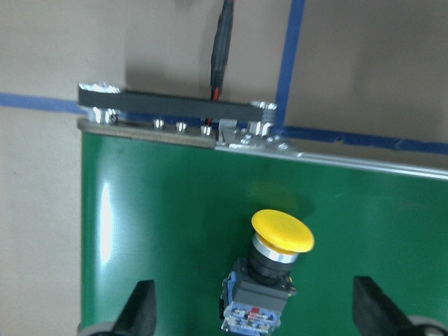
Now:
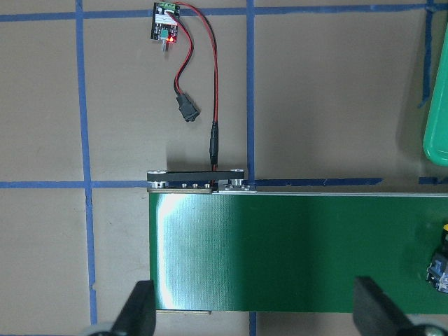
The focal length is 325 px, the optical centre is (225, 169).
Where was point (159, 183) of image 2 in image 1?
[104, 112]
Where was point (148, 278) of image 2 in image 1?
[82, 266]
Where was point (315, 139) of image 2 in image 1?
[403, 65]
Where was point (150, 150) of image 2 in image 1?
[93, 43]
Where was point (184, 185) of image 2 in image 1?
[158, 124]
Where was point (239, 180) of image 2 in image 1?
[263, 126]
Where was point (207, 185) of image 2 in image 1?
[206, 130]
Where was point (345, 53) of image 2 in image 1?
out of view
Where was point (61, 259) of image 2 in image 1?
out of view
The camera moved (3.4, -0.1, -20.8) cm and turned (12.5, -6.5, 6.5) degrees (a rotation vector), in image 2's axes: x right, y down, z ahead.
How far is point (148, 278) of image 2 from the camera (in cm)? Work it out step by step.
In image 1: (82, 266)
Lens distortion: small
Without the rotation = (82, 266) rotated by (-12.5, 6.5, -6.5) degrees = (129, 359)
Shift in y = 359 − 278 = 81 px
Pixels from centre = 359 − 169 = 190 px
Depth = (focal length × move down − pixels from centre × move ahead) / shift = (325 × (-0.1) − 190 × (-20.8)) / 81 = (-32.5 − (-3952)) / 81 = 3919.5 / 81 = 48.4 cm
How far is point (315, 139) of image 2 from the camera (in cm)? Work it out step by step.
In image 1: (403, 65)
Lens distortion: small
Without the rotation = (403, 65) rotated by (-12.5, 6.5, -6.5) degrees = (434, 113)
Shift in x = 434 − 315 = 119 px
Pixels from centre = 434 − 225 = 209 px
Depth = (focal length × move right − pixels from centre × move ahead) / shift = (325 × 3.4 − 209 × (-20.8)) / 119 = (1105 − (-4347.2)) / 119 = 5452.2 / 119 = 45.8 cm
